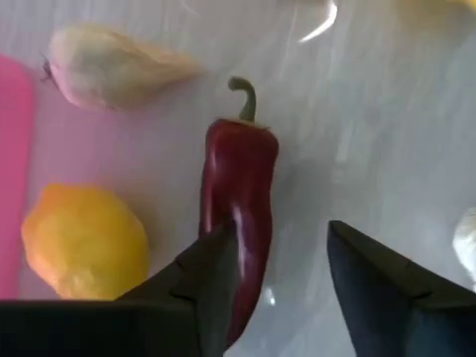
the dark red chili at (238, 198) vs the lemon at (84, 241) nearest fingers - the dark red chili
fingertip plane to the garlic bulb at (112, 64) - 0.046 metres
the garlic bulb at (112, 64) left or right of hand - left
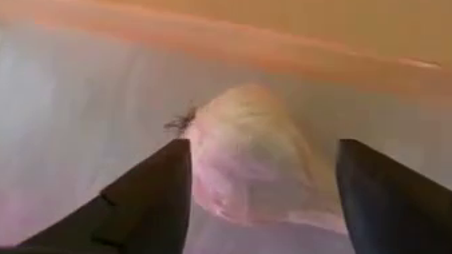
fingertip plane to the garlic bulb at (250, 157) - 0.020 metres
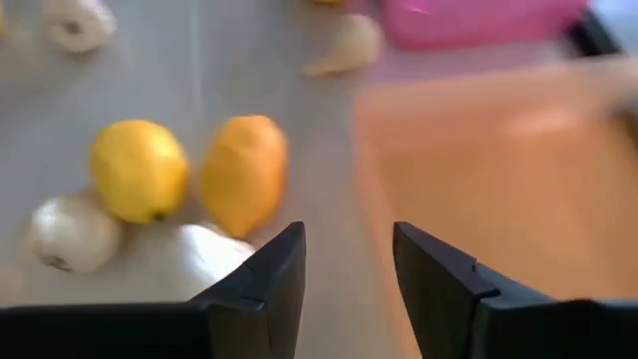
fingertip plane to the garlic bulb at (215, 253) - 0.043 metres
